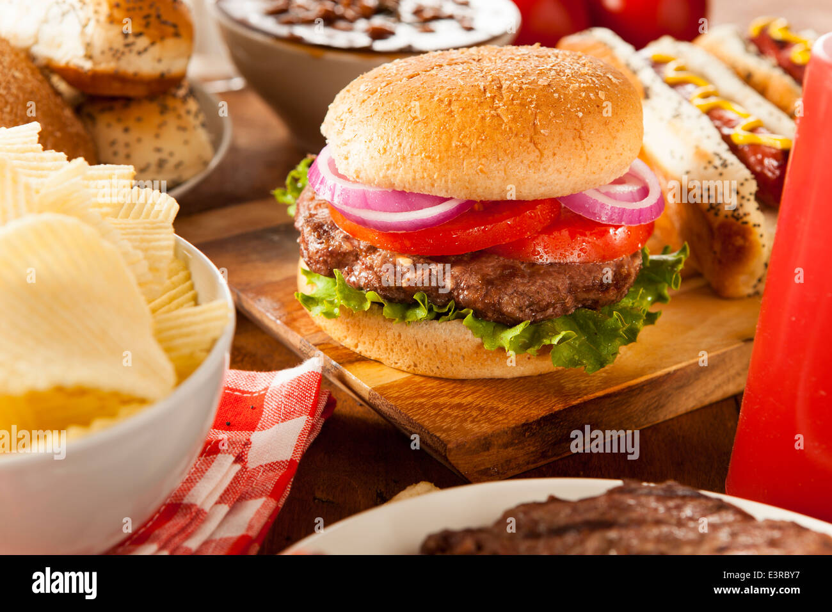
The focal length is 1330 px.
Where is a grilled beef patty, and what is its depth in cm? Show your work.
Pixel: (464, 274)
Edge pixels: (302, 247), (621, 297)
Size in the image = sqrt((621 - 302)^2 + (297 - 247)^2) = 323 px
True size: about 10.2 cm
Depth = focal length * true size / size in the image = 1330 * 10.2 / 323 = 42.0 cm
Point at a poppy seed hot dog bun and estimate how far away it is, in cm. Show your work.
Pixel: (701, 163)
Edge pixels: (651, 43), (754, 293)
Size in the image = sqrt((754 - 651)^2 + (293 - 43)^2) = 270 px
True size: about 10.1 cm
Depth = focal length * true size / size in the image = 1330 * 10.1 / 270 = 49.8 cm
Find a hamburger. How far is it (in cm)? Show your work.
Pixel: (482, 216)
Edge pixels: (296, 219), (662, 209)
Size in the image = sqrt((662 - 296)^2 + (219 - 209)^2) = 366 px
True size: about 11.5 cm
Depth = focal length * true size / size in the image = 1330 * 11.5 / 366 = 41.8 cm
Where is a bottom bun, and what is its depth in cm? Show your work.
Pixel: (423, 344)
Edge pixels: (313, 316), (550, 371)
Size in the image = sqrt((550 - 313)^2 + (371 - 316)^2) = 243 px
True size: about 7.7 cm
Depth = focal length * true size / size in the image = 1330 * 7.7 / 243 = 42.1 cm
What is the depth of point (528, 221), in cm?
41.0
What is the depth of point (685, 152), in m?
0.496
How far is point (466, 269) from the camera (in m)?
0.415
